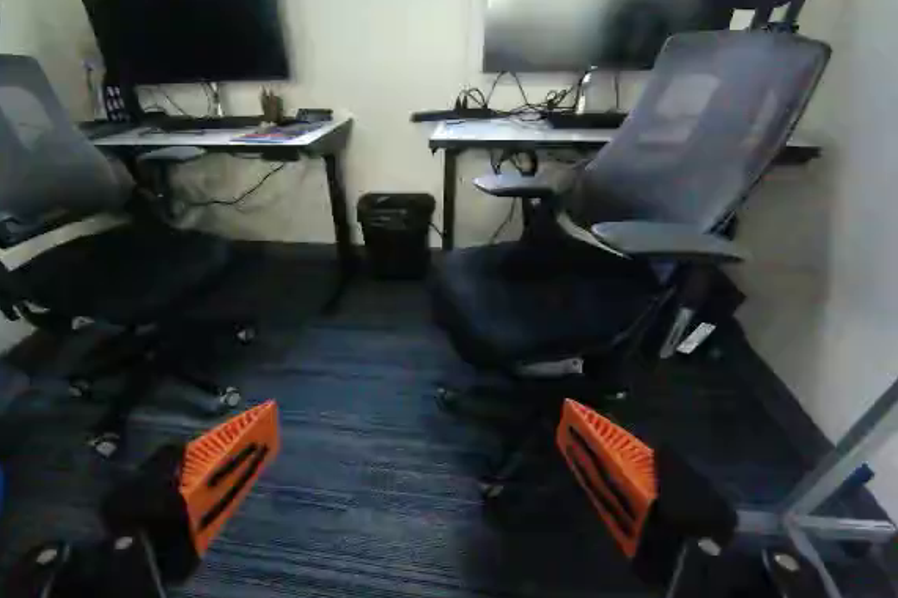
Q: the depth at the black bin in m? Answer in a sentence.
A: Looking through the camera, the black bin is about 1.79 metres away.
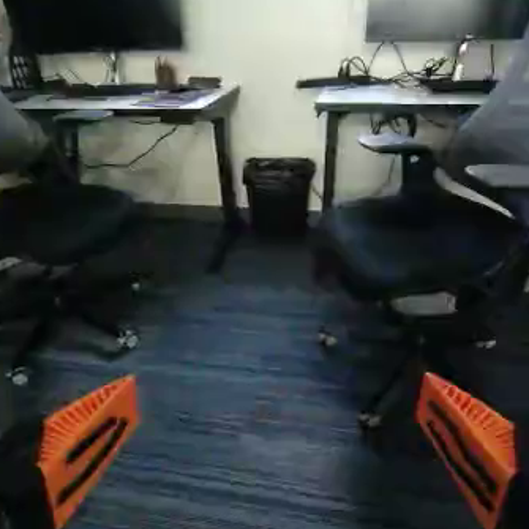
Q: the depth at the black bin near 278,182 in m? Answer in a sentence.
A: Looking through the camera, the black bin near 278,182 is about 1.90 metres away.
